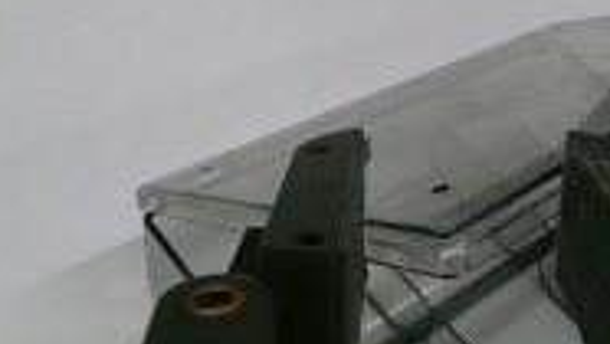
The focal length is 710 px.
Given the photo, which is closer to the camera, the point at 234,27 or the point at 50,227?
the point at 50,227

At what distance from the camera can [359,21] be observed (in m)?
0.351

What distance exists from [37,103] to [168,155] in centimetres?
5.3

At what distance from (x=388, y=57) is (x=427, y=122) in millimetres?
150

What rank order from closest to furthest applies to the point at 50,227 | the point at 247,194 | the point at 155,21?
the point at 247,194 → the point at 50,227 → the point at 155,21

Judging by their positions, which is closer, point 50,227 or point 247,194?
point 247,194

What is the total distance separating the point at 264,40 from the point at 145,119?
0.072m

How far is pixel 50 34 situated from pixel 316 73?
10.9cm

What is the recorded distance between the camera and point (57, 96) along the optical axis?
0.289m

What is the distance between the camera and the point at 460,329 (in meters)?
0.236

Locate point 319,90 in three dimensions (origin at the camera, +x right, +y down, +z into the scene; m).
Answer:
(0.007, -0.035, 0.313)

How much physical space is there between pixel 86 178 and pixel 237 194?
10.4cm

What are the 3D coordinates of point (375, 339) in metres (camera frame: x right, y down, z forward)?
(0.023, 0.054, 0.230)

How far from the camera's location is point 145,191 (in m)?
0.208

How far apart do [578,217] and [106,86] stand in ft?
0.769

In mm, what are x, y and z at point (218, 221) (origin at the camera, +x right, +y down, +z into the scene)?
(-20, 12, 179)

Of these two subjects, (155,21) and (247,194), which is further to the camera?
(155,21)

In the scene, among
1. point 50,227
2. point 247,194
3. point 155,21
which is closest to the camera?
point 247,194

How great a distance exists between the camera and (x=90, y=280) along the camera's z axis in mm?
237

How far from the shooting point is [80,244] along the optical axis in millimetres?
245

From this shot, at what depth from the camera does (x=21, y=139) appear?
10.72 inches

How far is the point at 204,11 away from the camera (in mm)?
338

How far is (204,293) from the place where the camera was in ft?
0.251
